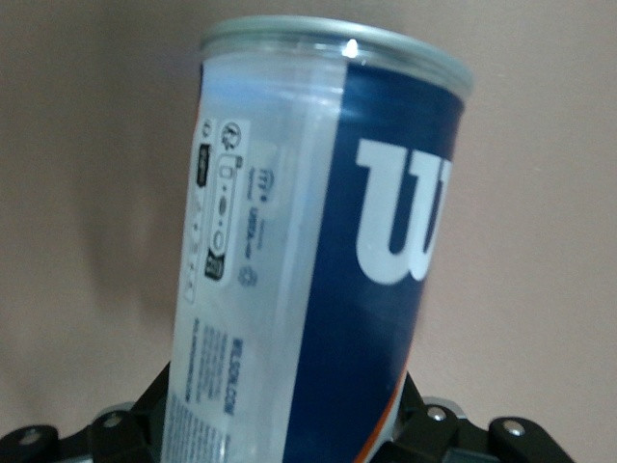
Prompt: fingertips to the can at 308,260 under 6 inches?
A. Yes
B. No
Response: A

